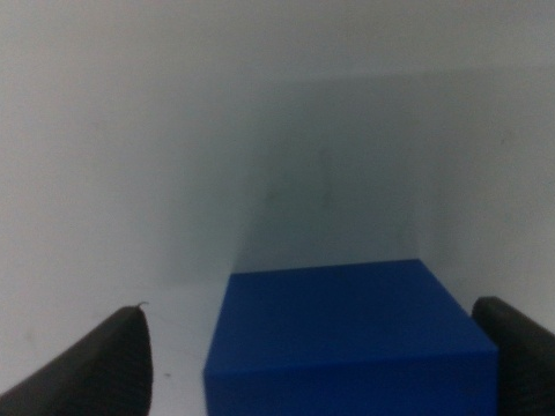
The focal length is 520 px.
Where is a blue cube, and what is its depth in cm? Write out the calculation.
Location: (346, 340)
Edges: (214, 338), (487, 338)
Span in pixels = 487 − 214 = 273 px
Physical span ≈ 5.5 cm
Depth = focal length × physical span / span in pixels = 520 × 5.5 / 273 = 10.5 cm
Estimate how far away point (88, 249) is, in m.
0.14
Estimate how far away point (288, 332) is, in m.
0.11
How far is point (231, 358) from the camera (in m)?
0.10
